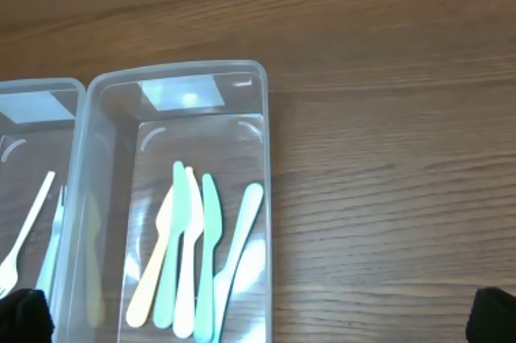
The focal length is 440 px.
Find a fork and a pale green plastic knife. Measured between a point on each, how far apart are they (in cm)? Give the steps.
Fork: pixel (4, 282), depth ≈ 49.4 cm
Pale green plastic knife: pixel (165, 301), depth ≈ 45.1 cm
Offset in the image plane ≈ 19.0 cm
Depth offset = 49.4 − 45.1 = 4.3 cm
Straight-line distance = √(offset in the image plane² + depth offset²) = √(19.0² + 4.3²) = 19.5 cm
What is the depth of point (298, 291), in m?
0.44
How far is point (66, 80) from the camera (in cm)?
45.7
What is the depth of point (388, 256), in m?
0.44
